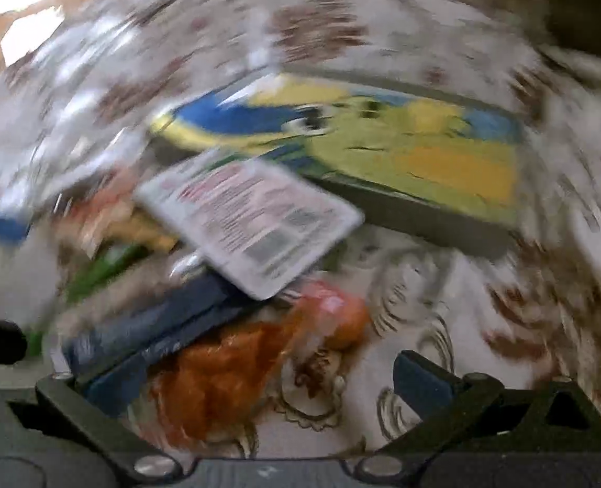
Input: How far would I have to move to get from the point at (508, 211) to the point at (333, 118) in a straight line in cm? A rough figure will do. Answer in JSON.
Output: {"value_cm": 24}
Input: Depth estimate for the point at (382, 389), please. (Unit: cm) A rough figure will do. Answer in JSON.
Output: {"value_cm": 19}
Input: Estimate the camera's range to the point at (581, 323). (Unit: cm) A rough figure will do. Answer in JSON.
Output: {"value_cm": 22}
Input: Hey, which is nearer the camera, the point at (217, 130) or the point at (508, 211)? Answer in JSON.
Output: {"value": "point at (508, 211)"}
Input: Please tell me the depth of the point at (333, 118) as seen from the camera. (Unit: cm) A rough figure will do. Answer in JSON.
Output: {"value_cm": 46}
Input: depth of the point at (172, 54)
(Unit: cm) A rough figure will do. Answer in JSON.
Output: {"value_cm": 56}
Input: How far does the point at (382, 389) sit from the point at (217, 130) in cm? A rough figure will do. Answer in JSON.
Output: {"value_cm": 35}
